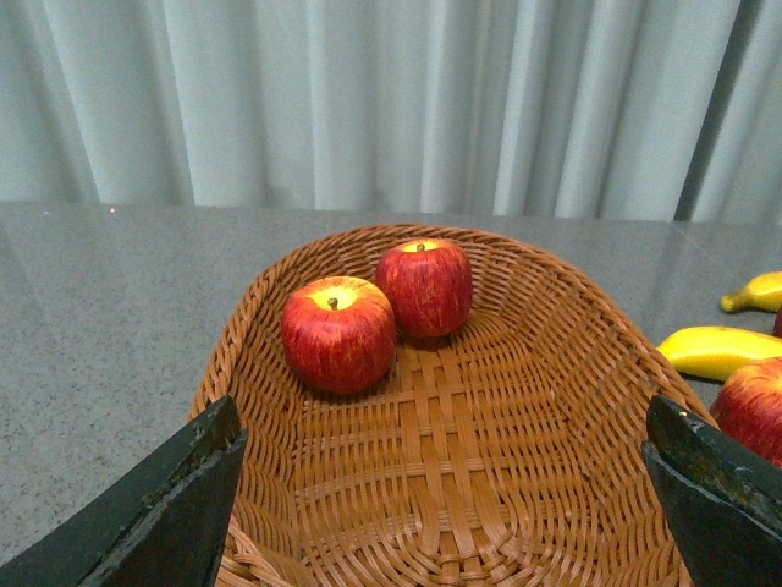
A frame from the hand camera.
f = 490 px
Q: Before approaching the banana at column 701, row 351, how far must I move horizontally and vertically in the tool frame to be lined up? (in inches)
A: right 8 in and down 5 in
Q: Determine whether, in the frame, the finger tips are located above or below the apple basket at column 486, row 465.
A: above
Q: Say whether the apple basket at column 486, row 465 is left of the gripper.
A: no
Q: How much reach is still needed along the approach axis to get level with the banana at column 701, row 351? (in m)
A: 0.20 m
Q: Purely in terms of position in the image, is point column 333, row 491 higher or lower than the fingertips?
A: lower
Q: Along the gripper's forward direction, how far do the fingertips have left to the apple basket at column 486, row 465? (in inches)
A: 4 in
